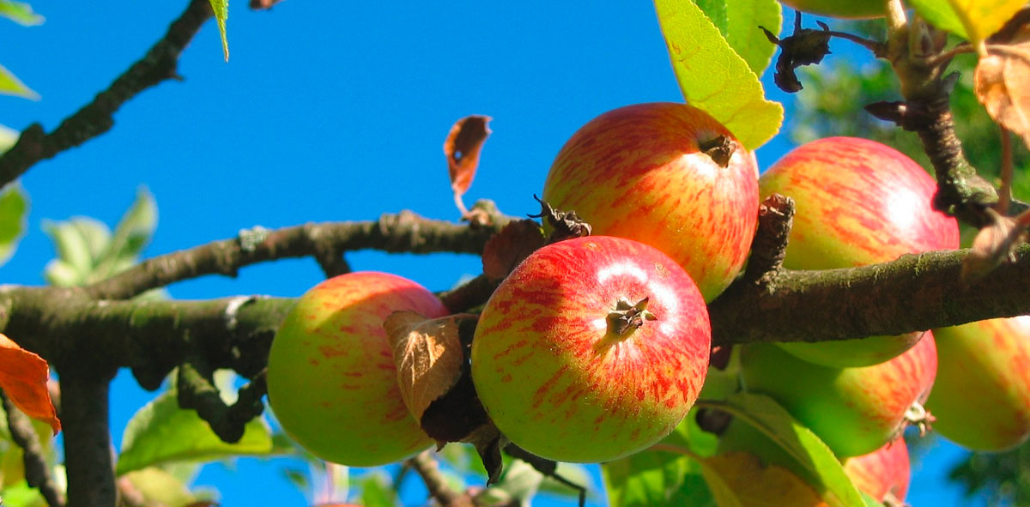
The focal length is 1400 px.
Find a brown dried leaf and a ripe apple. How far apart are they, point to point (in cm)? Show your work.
Brown dried leaf: pixel (424, 357), depth ≈ 37.7 cm
Ripe apple: pixel (591, 349), depth ≈ 35.1 cm
Gap across the image ≈ 4.4 cm
Depth gap = 37.7 − 35.1 = 2.6 cm
Total distance = √(gap across the image² + depth gap²) = √(4.4² + 2.6²) = 5.1 cm
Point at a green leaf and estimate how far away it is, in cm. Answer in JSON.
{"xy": [181, 437], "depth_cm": 59.4}
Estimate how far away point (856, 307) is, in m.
0.384
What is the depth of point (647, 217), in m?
0.389
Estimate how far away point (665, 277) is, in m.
0.365
